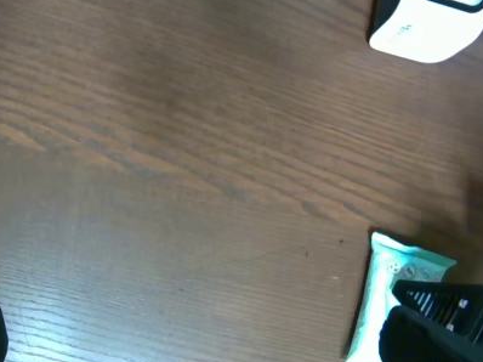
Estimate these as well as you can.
[request] Tell me the sideways offset of the green packet at (402, 261) relative to the end effector. [millimetres] A rough figure will do. Don't use digits.
[reply] Right by two hundred twelve millimetres.
[request] Camera distance of the green packet at (402, 261), in millimetres? A rough figure will do. Don't use digits.
[reply] Three hundred ninety-three millimetres.
